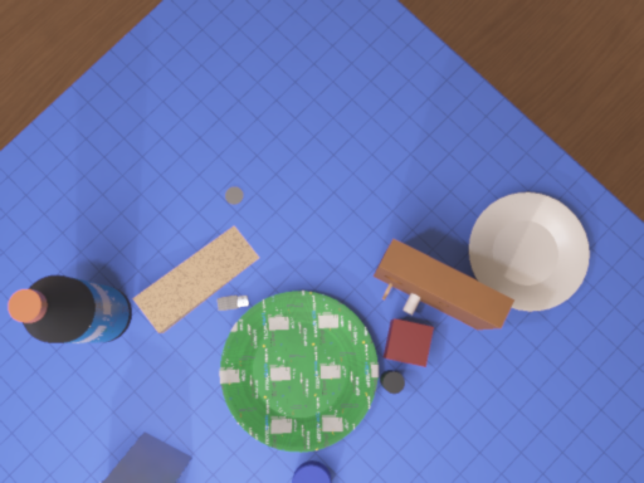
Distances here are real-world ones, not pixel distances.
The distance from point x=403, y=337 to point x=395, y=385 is 54 millimetres.
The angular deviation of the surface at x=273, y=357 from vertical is 90°.
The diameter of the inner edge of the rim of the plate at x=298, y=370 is 178 millimetres.
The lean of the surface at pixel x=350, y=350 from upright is 62°.
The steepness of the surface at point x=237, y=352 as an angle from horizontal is 29°.
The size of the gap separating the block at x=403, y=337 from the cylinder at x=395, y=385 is 12 millimetres.
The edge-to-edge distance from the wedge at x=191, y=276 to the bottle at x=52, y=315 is 10 millimetres.
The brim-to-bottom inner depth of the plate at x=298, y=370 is 18 millimetres.
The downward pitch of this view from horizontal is 82°.
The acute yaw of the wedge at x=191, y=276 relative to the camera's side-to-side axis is 38°.
